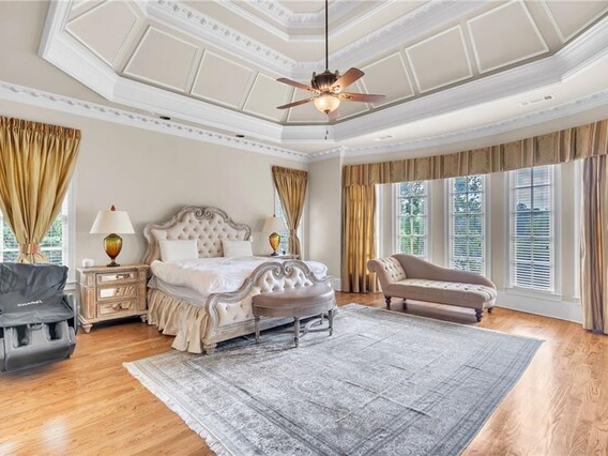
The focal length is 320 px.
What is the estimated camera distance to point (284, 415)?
2.30 m

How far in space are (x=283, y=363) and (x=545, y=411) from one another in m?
2.17

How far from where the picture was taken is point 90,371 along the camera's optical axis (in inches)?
120

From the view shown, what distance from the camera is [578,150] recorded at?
14.1 ft

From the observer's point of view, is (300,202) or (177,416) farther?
(300,202)

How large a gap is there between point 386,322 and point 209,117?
4.25 metres

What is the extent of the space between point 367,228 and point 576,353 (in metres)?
3.94

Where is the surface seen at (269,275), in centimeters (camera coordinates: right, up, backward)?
(-42, -58, -393)

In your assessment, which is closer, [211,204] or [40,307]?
[40,307]

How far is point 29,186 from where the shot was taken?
401 cm

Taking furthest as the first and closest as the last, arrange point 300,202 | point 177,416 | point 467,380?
point 300,202 → point 467,380 → point 177,416

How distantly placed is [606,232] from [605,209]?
12.1 inches

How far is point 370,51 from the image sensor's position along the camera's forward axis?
4478 mm

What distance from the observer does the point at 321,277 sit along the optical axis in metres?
4.72

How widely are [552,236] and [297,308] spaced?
415cm

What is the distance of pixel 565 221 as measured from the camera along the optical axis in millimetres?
4676

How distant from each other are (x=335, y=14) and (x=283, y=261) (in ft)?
10.4

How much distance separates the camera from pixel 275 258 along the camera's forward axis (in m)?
5.85

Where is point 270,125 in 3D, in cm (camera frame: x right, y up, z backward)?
(-64, 194, -611)

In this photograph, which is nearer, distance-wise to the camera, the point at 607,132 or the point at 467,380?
the point at 467,380

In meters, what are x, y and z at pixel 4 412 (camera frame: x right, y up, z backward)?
(-2.19, -1.35, -2.40)

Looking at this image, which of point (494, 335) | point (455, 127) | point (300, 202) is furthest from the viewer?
point (300, 202)

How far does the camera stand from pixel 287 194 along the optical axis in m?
6.98
